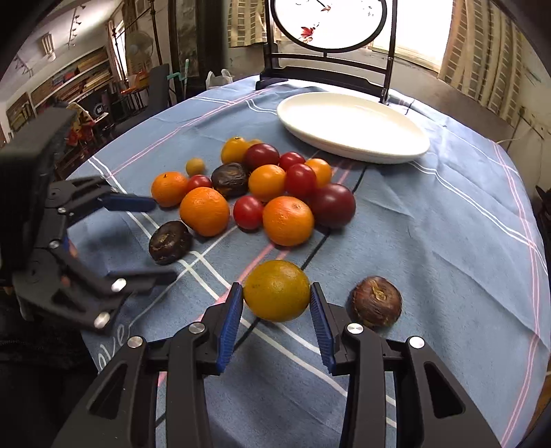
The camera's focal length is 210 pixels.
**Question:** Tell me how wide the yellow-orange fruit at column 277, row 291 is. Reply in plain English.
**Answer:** It measures about 3.6 centimetres.

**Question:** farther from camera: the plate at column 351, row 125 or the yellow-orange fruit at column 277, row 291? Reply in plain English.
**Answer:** I'd go with the plate.

